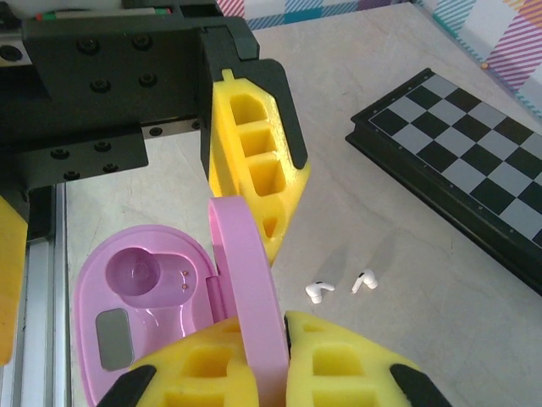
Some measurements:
Q: Please say if the chessboard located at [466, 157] is on the left or right of the tool.
A: right
Q: how far ahead of the gripper tips is the chessboard along its axis
Report lengths in centimetres. Just the number.
A: 34.4
